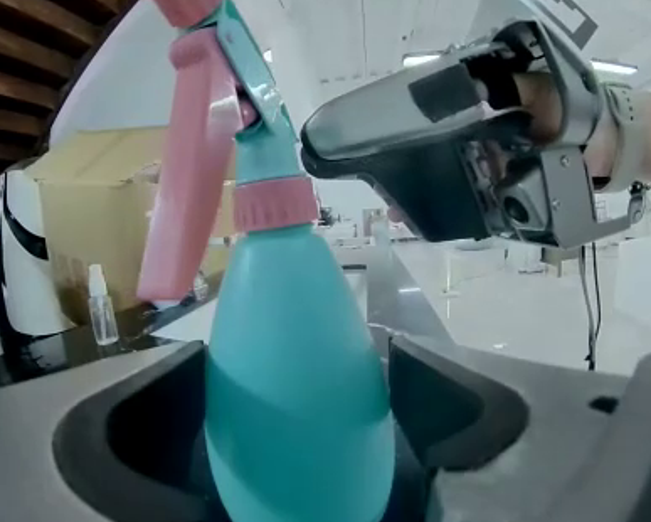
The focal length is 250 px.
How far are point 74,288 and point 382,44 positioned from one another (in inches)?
131.51

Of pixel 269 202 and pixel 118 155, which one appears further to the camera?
pixel 118 155

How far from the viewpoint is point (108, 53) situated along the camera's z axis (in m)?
0.999

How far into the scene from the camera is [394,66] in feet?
8.893

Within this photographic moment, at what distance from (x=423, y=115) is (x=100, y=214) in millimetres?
597

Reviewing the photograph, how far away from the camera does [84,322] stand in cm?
54.7

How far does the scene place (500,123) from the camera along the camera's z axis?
0.100 m

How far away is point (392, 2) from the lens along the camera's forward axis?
5.131 feet

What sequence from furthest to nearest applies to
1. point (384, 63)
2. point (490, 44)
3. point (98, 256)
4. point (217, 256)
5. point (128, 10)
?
point (384, 63) > point (128, 10) > point (217, 256) > point (98, 256) > point (490, 44)

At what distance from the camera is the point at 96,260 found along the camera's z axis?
0.438m

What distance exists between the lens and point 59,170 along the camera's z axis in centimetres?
42.0

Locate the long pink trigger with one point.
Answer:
(180, 164)

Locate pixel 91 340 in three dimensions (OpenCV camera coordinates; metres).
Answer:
(-0.301, 0.119, 0.253)

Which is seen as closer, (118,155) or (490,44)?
(490,44)

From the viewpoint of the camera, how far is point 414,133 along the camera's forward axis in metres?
0.094

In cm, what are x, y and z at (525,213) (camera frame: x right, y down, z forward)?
(10.7, -2.2, 11.8)

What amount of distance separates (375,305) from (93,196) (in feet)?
1.945

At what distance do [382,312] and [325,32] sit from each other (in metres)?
2.882
